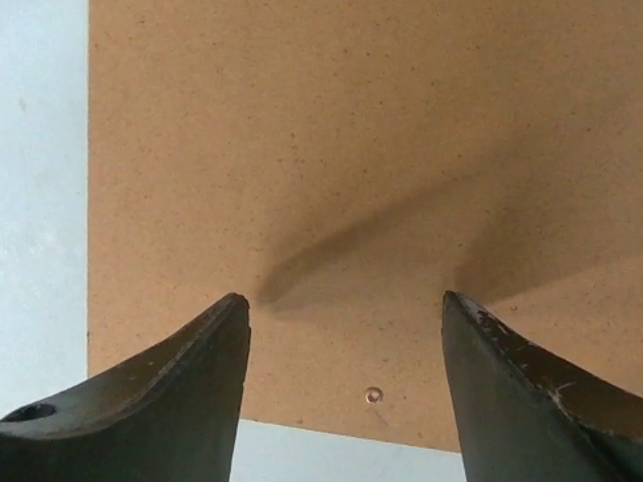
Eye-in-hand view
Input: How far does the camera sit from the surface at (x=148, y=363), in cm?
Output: 9.8 cm.
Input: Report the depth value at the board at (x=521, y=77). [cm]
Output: 13.0 cm.
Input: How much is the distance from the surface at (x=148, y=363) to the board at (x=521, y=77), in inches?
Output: 4.0 in.
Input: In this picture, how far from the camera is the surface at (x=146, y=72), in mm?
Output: 143 mm.
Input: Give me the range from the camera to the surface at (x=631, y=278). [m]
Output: 0.139 m.
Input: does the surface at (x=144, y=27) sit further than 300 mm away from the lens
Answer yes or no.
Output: No.
